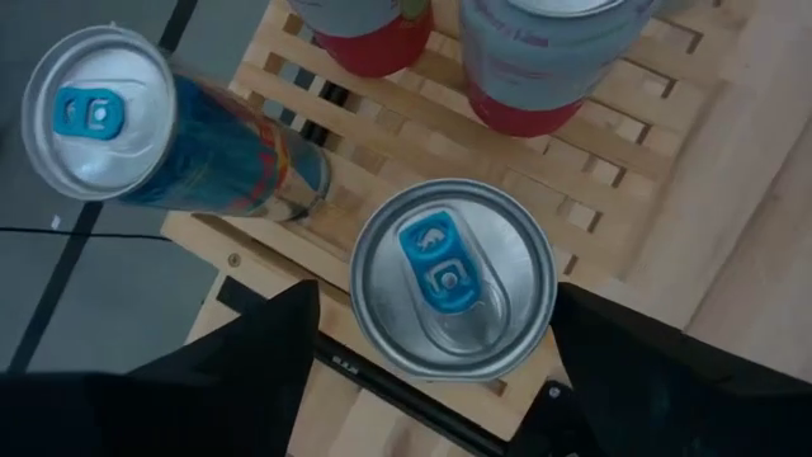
> Left or right of the claw is the red-based cans seen at (533, 64)?
Right
> How far would the fingers have to move in a straight line to touch the slimmer blue can seen at (166, 127) in millimetres?
95 millimeters
> Relative move from jaws to the blue-tabbed can seen at (453, 279) in millimetres?
Right 1 millimeter, up 10 millimeters, back 7 millimeters
